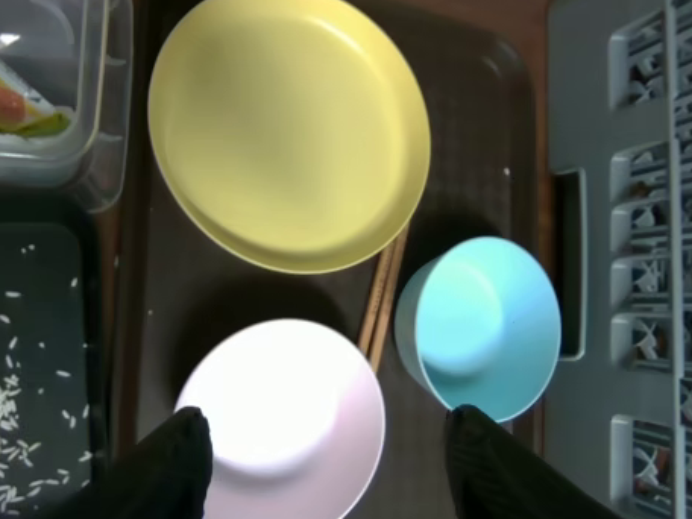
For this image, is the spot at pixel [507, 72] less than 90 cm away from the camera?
Yes
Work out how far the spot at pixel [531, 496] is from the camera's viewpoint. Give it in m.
Roughly 0.06 m.
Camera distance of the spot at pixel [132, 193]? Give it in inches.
Close to 11 in.
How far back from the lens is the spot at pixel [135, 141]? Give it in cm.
28 cm or so.
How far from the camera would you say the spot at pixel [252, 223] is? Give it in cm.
Roughly 30 cm.
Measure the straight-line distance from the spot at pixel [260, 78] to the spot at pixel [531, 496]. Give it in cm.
30 cm or so.
